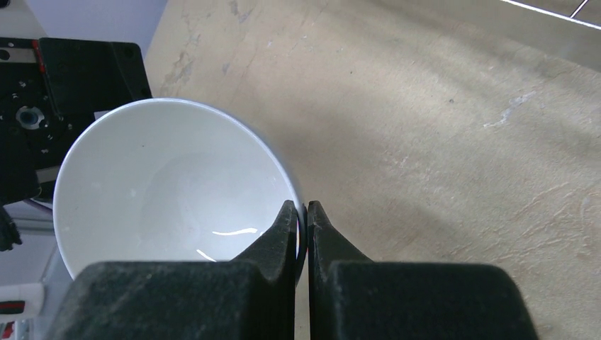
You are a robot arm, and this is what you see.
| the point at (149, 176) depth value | 16.4 centimeters |
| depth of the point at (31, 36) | 20.1 centimeters |
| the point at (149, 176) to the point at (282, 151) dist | 14.8 centimeters |
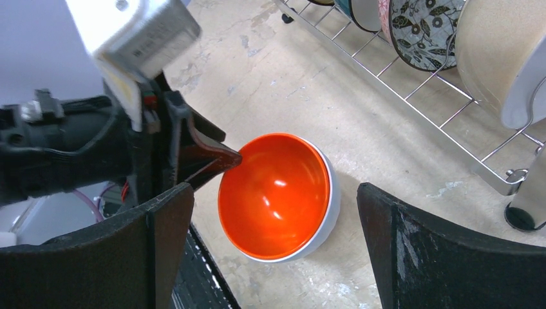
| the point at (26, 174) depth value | 15.1 centimeters |
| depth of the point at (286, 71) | 39.2 centimeters |
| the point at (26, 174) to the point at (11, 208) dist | 87.4 centimeters |
